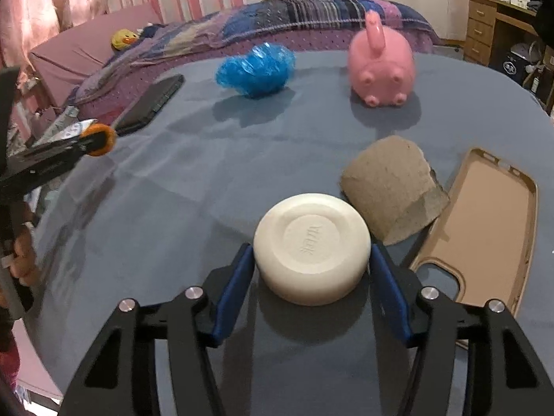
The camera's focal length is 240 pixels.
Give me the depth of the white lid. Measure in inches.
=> approximately 4.4 inches
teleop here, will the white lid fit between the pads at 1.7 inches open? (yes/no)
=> no
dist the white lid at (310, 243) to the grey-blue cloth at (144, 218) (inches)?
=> approximately 6.0 inches
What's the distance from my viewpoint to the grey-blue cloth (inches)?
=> approximately 6.7 inches
